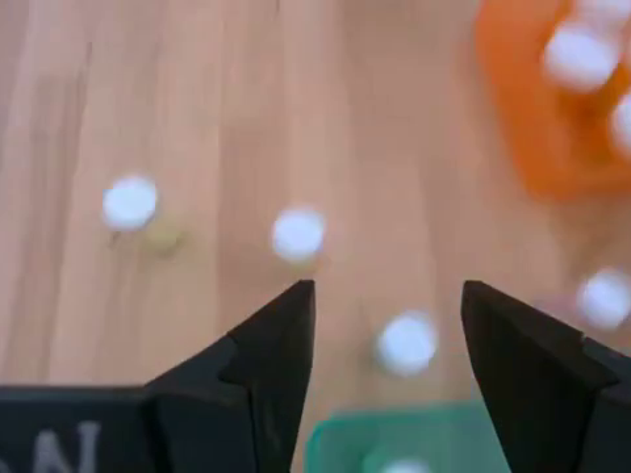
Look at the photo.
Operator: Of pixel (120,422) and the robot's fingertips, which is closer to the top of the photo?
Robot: the robot's fingertips
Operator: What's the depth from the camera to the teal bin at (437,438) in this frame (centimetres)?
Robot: ~25.3 cm
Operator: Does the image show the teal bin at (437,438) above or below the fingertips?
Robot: below
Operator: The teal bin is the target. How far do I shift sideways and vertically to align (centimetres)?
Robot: 4.5 cm right, 14.7 cm down
